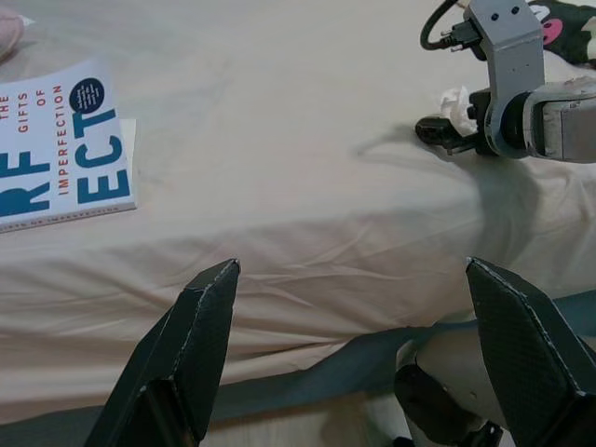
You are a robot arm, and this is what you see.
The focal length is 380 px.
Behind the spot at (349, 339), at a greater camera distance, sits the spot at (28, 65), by 167 millimeters.
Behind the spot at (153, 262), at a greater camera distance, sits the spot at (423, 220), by 48 millimeters.
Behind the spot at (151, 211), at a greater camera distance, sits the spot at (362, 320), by 69 millimeters.
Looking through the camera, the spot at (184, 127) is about 410 millimeters away.
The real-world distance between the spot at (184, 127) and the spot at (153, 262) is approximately 187 millimeters.
